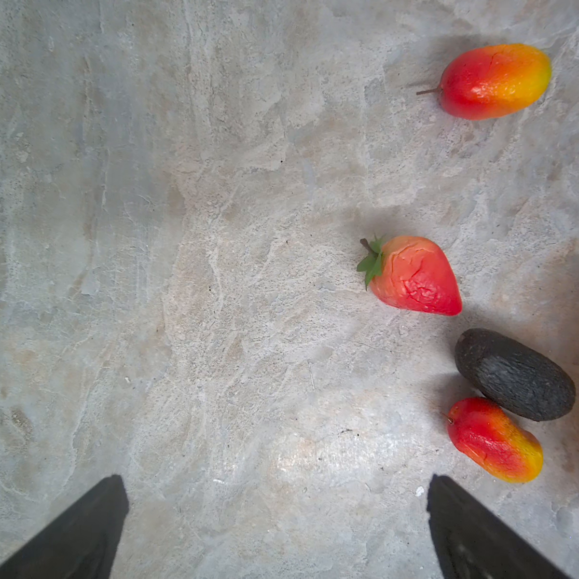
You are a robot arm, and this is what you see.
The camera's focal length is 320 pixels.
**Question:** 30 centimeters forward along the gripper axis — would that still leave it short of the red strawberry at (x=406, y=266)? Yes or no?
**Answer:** no

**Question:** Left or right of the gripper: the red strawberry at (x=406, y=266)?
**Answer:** right

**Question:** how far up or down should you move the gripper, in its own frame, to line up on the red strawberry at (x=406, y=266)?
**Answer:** up: 0.6 centimeters

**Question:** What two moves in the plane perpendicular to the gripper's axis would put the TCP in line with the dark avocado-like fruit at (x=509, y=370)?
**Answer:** right: 17.1 centimeters, down: 6.5 centimeters

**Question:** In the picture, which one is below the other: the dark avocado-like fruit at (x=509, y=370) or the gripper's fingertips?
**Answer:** the gripper's fingertips

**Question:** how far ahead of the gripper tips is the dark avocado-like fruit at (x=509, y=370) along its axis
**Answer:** 12.9 centimeters

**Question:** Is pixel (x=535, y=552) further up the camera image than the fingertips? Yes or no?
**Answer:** no

